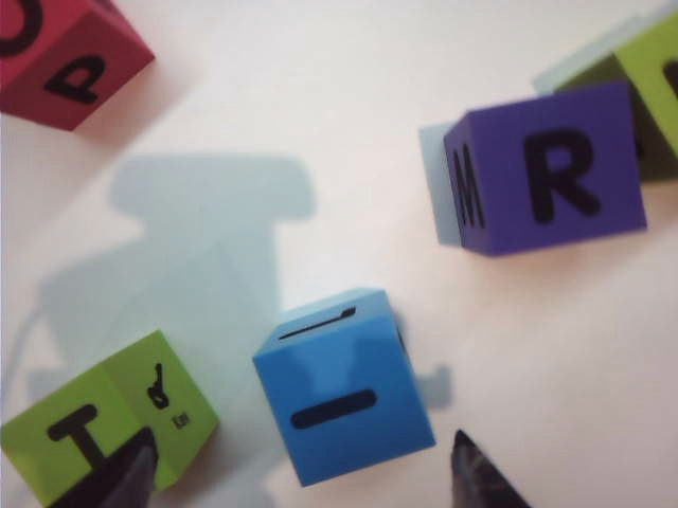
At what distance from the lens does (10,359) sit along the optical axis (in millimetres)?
224

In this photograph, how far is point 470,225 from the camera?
0.181 m

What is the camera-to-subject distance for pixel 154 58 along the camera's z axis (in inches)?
8.14

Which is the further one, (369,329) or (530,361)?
(530,361)

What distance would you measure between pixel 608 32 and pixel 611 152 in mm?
78

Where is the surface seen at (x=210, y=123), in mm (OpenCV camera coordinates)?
(-60, -57, 209)

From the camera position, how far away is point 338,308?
0.664 ft

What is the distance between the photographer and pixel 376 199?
0.685ft

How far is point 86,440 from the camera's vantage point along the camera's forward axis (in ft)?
0.566

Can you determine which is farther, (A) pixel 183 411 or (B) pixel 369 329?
(A) pixel 183 411

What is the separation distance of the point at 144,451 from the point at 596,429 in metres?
0.197

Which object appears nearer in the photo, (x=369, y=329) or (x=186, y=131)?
(x=369, y=329)

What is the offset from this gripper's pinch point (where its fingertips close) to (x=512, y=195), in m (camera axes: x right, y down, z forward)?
(0.062, -0.057, 0.061)

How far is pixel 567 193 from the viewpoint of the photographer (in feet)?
0.509

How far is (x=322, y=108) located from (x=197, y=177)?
0.062 meters

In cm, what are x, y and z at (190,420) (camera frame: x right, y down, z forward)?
(-6.5, 6.9, 20.0)

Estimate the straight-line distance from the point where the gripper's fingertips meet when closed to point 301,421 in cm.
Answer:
7.5

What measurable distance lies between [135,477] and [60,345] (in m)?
0.166

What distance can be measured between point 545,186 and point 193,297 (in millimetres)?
152

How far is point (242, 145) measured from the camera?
0.685ft

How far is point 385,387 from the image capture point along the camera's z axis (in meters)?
0.164

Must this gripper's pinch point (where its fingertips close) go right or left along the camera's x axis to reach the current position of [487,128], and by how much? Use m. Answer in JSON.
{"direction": "right", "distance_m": 0.054}

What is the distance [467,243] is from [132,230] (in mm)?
146

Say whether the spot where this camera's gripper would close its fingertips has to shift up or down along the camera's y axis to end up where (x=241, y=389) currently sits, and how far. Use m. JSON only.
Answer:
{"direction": "down", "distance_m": 0.024}

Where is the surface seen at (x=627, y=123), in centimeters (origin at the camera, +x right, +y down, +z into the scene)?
(8.8, -4.2, 15.2)
